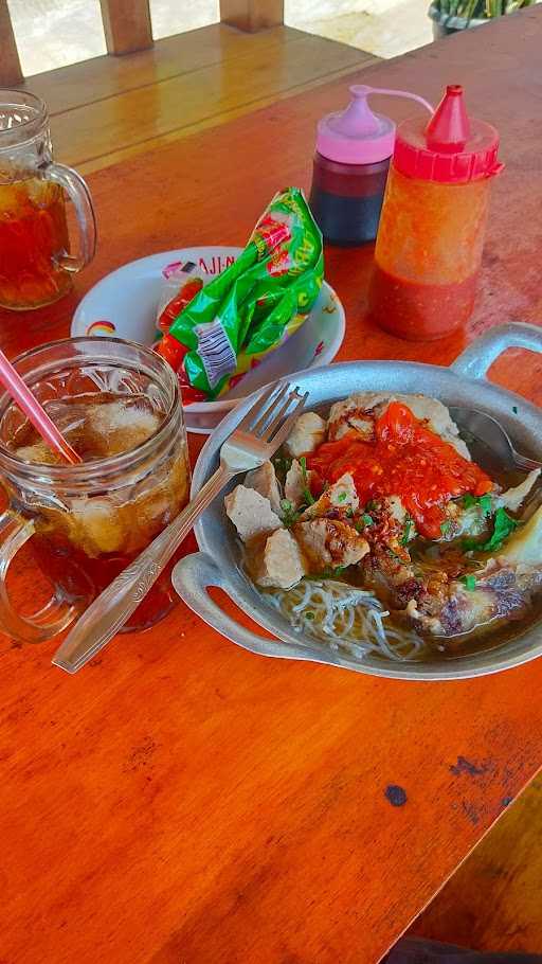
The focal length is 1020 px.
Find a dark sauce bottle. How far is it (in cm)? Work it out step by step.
Position in the image: (351, 168)
Edge pixels: (341, 245), (366, 86)
Size in pixels = sqrt((366 - 341)^2 + (245 - 86)^2) = 161 px
Actual size: about 12.3 cm
Distance = focal length * actual size / size in pixels = 1020 * 12.3 / 161 = 77.9 cm
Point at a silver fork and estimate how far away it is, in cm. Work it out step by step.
Position in the image: (163, 547)
Edge pixels: (61, 667), (296, 388)
Size in pixels = sqrt((296 - 61)^2 + (667 - 388)^2) = 365 px
Actual size: about 18.9 cm
Distance = focal length * actual size / size in pixels = 1020 * 18.9 / 365 = 52.8 cm
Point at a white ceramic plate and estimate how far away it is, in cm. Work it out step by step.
Position in the image: (139, 325)
Edge pixels: (86, 296), (333, 355)
Size in pixels = sqrt((333 - 86)^2 + (355 - 296)^2) = 254 px
Actual size: about 17.9 cm
Distance = focal length * actual size / size in pixels = 1020 * 17.9 / 254 = 71.9 cm
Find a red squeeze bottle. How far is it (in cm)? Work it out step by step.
Position in the image: (434, 222)
Edge pixels: (411, 339), (457, 85)
Size in pixels = sqrt((457 - 411)^2 + (339 - 85)^2) = 258 px
Actual size: about 17.2 cm
Distance = focal length * actual size / size in pixels = 1020 * 17.2 / 258 = 68.0 cm
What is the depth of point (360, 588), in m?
0.56
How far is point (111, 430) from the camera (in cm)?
53.9
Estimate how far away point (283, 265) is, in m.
0.68
